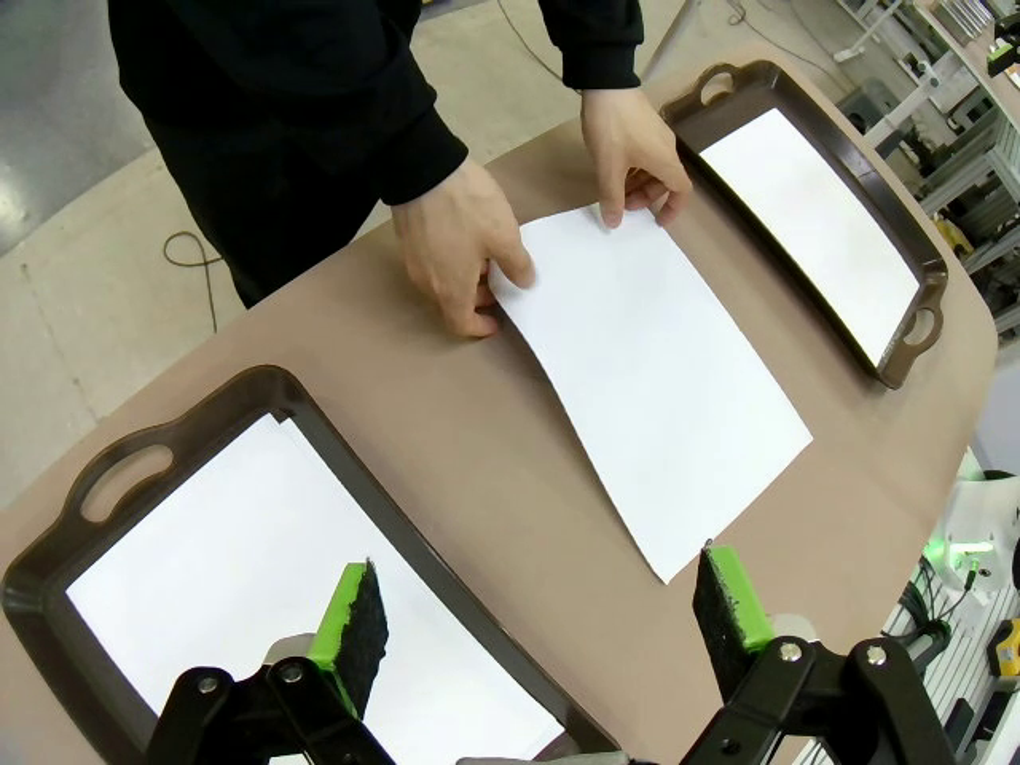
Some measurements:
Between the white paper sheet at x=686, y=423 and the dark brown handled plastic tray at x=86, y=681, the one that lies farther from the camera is the white paper sheet.
